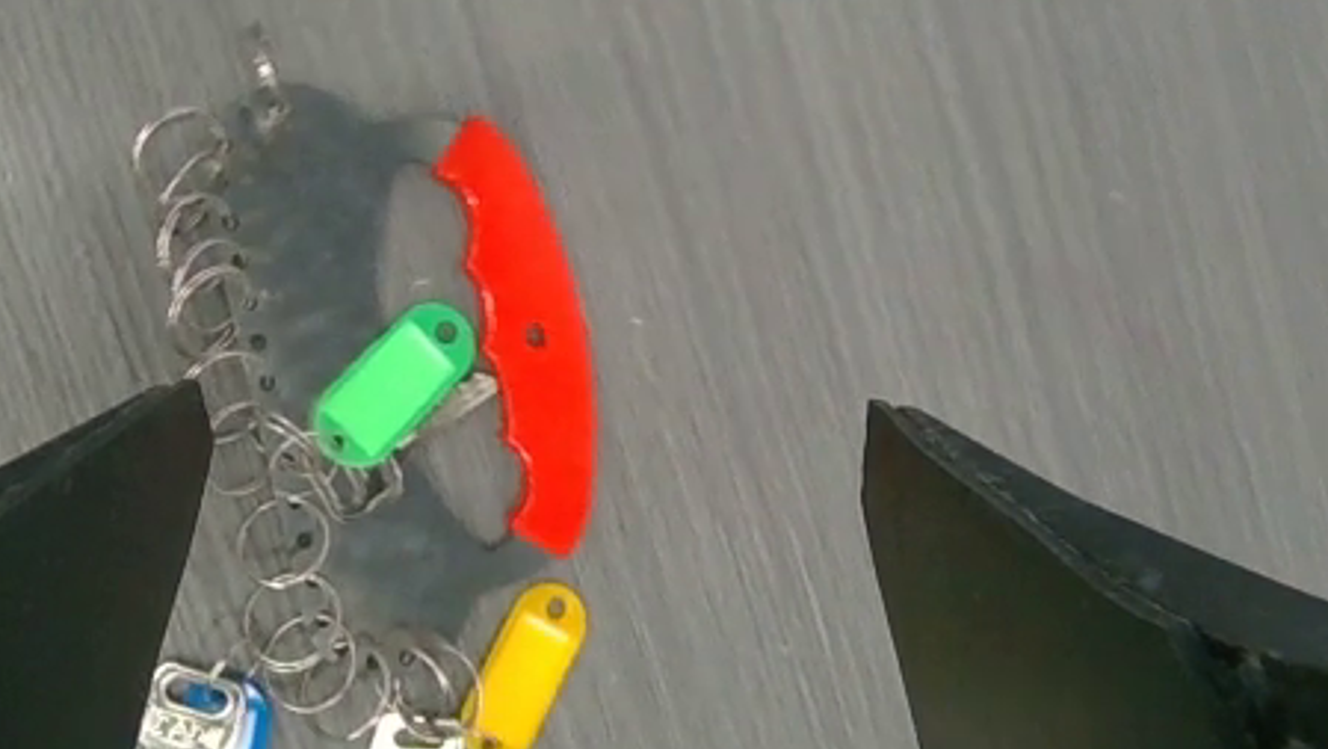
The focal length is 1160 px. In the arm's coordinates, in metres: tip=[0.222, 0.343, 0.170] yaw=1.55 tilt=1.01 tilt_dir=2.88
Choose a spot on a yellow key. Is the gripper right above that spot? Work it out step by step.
Yellow key: pixel (533, 649)
Spot straight below the gripper: (322, 409)
Offset right in the image ≈ 0.057 m
Offset up in the image ≈ -0.062 m
Image right, in the arm's axes = (cos(yaw), sin(yaw)) = (cos(1.55), sin(1.55)) = (0.021, 1.000)
Image up, in the arm's axes = (-sin(yaw), cos(yaw)) = (-1.000, 0.021)
Move = offset right × image right + offset up × image up = 0.057 × (0.021, 1.000) + (-0.062) × (-1.000, 0.021) = (0.063, 0.056) m
Target = tip + move = (0.222, 0.343) + (0.063, 0.056) = (0.285, 0.399) m
Distance to move = √(0.063² + 0.056²) = 0.084 m
Lined up (within 0.02 m)? 0.084 ≥ 0.02, so no
